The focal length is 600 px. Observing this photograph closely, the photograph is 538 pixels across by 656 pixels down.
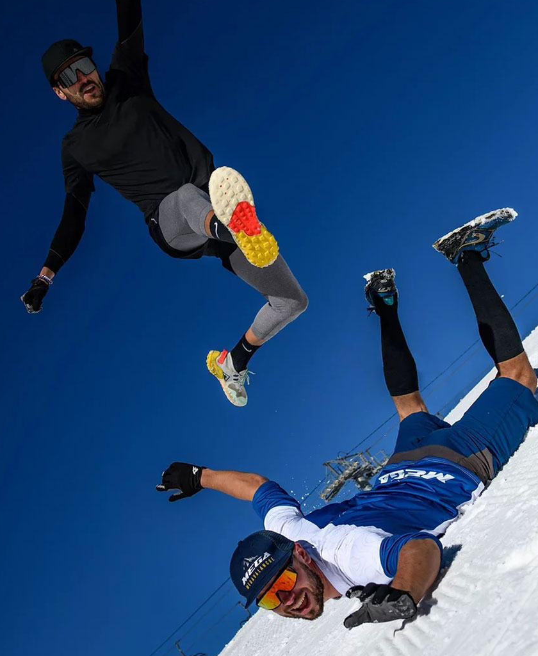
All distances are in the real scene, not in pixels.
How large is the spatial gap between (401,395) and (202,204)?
219 cm

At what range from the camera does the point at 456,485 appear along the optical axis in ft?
10.5

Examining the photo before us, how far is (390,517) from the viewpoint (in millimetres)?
2914

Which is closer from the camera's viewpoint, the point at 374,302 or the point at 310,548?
the point at 310,548

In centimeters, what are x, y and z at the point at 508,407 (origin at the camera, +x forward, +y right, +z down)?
(371, 151, 50)

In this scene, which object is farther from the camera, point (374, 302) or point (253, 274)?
point (374, 302)

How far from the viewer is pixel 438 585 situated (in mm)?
2304

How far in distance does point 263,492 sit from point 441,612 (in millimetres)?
1716

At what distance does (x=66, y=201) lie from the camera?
4.37 meters

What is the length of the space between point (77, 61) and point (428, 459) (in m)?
3.17

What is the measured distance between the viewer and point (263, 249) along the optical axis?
3482 mm

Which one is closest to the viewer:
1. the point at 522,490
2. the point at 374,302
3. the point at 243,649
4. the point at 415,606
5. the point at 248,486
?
the point at 415,606

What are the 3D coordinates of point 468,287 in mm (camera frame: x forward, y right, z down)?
(4540, 1527, -311)

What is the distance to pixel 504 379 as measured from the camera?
4.00 m

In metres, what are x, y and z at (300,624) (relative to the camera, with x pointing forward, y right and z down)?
(4.60, 0.25, 2.31)

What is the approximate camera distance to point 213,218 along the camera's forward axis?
140 inches

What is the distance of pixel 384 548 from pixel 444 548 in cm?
42

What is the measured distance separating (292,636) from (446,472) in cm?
209

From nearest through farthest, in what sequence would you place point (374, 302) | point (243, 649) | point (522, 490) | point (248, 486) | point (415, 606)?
point (415, 606) → point (522, 490) → point (248, 486) → point (374, 302) → point (243, 649)

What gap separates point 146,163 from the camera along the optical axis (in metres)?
3.90

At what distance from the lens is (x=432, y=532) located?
303cm

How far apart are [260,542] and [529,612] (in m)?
1.47

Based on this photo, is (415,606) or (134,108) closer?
(415,606)
